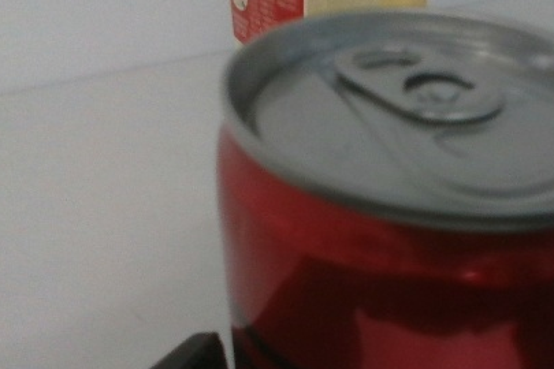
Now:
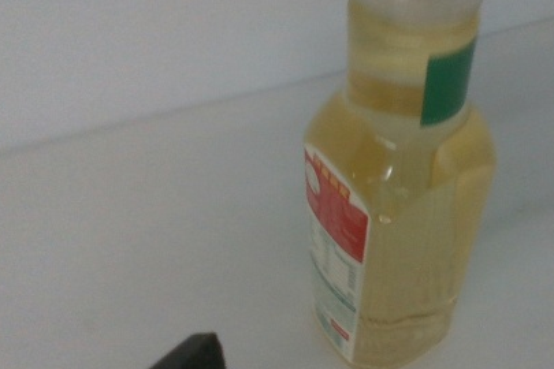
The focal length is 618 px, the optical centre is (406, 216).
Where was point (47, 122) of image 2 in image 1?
out of view
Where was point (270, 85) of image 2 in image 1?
[189, 51]
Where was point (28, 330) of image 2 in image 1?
out of view
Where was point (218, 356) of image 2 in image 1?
on the gripper
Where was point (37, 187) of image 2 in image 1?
out of view
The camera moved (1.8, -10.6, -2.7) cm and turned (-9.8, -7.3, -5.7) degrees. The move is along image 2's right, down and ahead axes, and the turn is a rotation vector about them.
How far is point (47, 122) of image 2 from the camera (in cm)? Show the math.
In image 1: out of view, so can't triangulate
Estimated depth ≈ 38.8 cm
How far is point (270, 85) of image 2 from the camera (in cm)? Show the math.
In image 1: (189, 51)
Lens distortion: small
With the camera's turn undone = (189, 51) rotated by (9.8, 7.3, 5.7) degrees = (286, -79)
Disparity in y = -79 - 85 = -164 px
Pixels from centre = -79 - 216 = -295 px
Depth = (focal length * move down - pixels from centre * move ahead) / disparity = (618 * (-10.6) - (-295) * (-2.7)) / (-164) = (-6550.8 - 796.5) / (-164) = -7347.3 / (-164) = 44.8 cm
